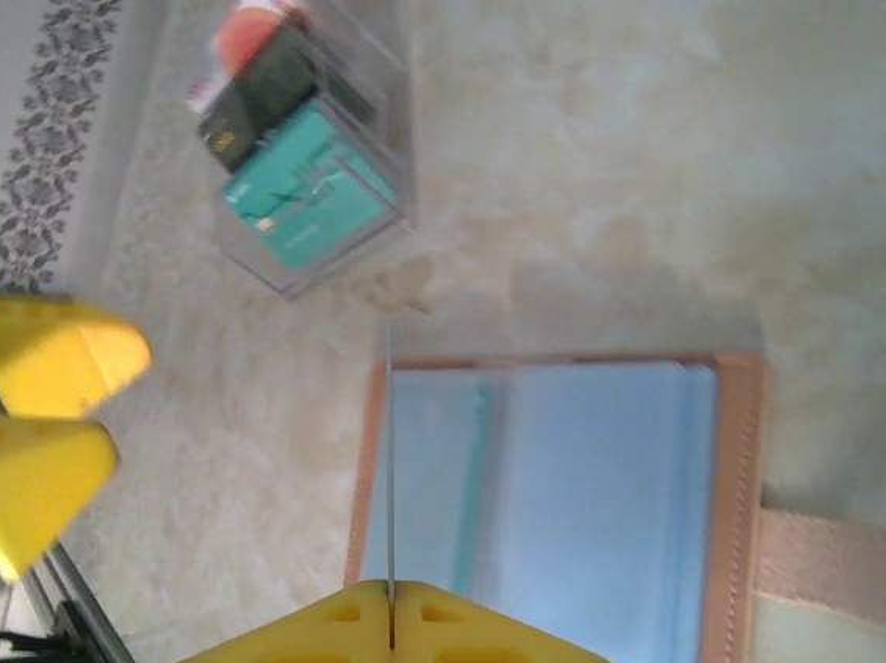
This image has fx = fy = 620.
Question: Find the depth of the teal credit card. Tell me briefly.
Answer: In camera coordinates, the teal credit card has a depth of 30.5 centimeters.

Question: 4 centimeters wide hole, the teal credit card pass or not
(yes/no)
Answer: no

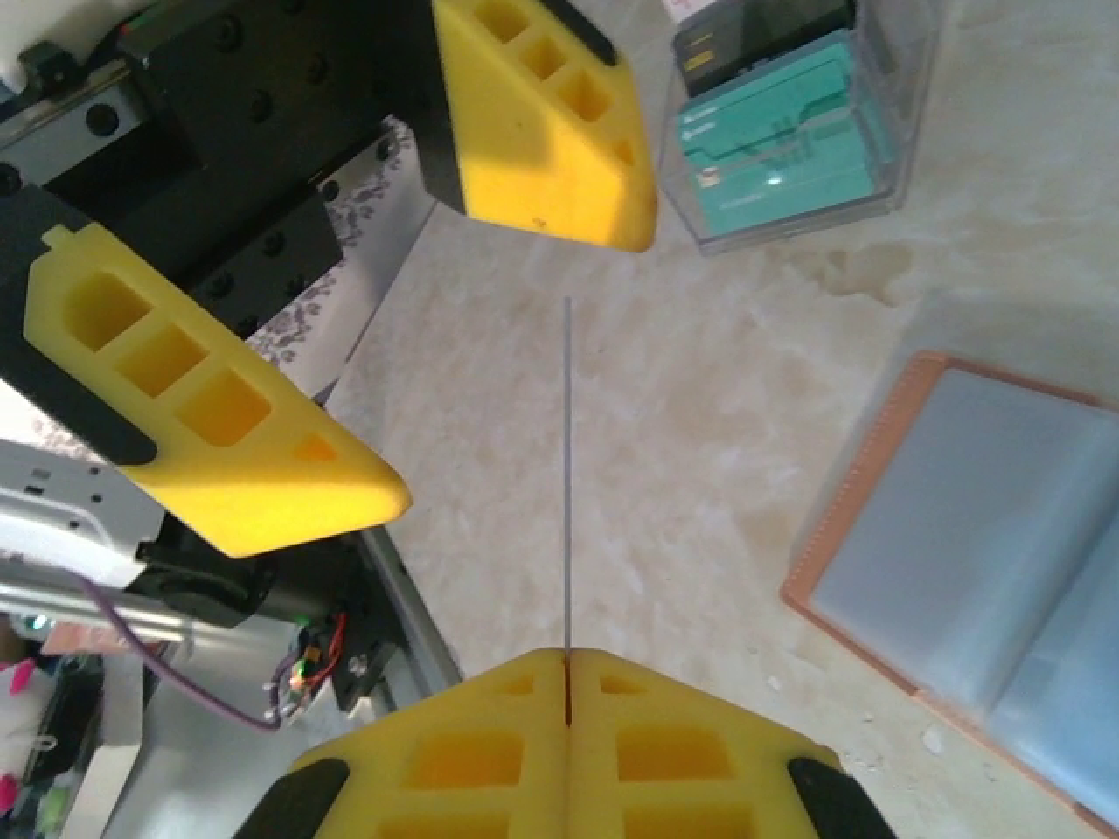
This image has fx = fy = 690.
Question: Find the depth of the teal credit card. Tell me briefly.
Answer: In camera coordinates, the teal credit card has a depth of 30.1 centimeters.

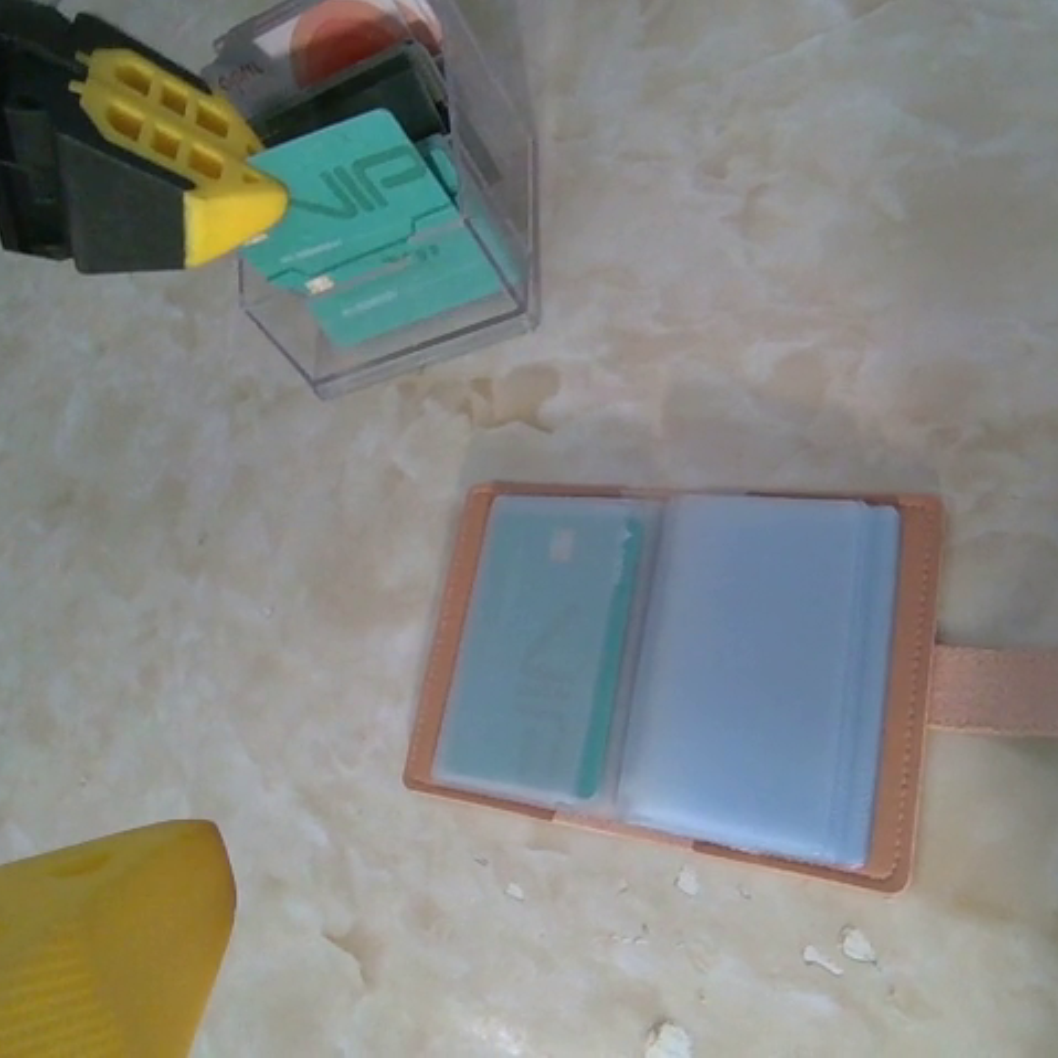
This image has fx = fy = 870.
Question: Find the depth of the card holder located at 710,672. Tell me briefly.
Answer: In camera coordinates, the card holder located at 710,672 has a depth of 24.5 centimeters.

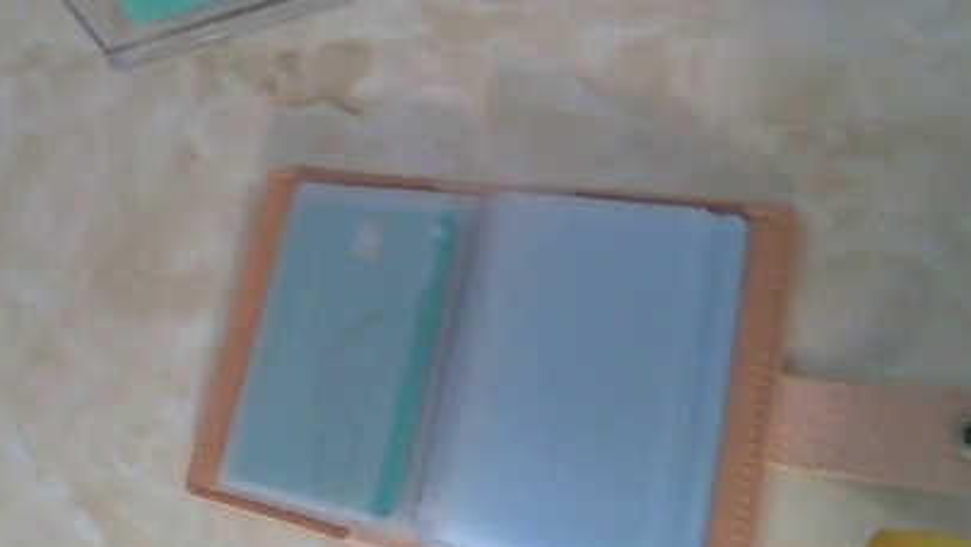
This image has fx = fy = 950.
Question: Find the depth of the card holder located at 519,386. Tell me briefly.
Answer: In camera coordinates, the card holder located at 519,386 has a depth of 24.4 centimeters.

